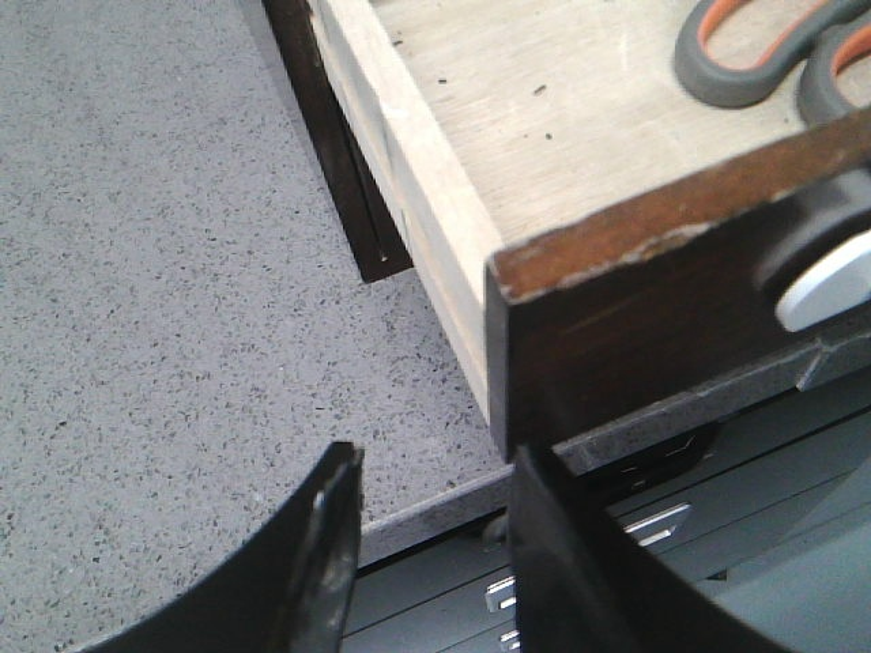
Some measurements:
<question>What's the sideways correction so the jaws line up with the scissors at (833, 34)?
A: 5in to the right
B: 5in to the left</question>
<answer>A</answer>
<question>how much left or right till im lined up with the drawer at (609, 231)
A: 1in to the right
B: 1in to the left</question>
<answer>A</answer>
<question>In the tool frame, what's the up-or-down component of the offset to the scissors at (833, 34) from the tool axis?
A: 3in down
B: 3in up</question>
<answer>B</answer>
<question>In the direction the fingers point, how far is the scissors at (833, 34) ahead of the jaws?
A: 2in
B: 7in
C: 3in
D: 4in</question>
<answer>D</answer>
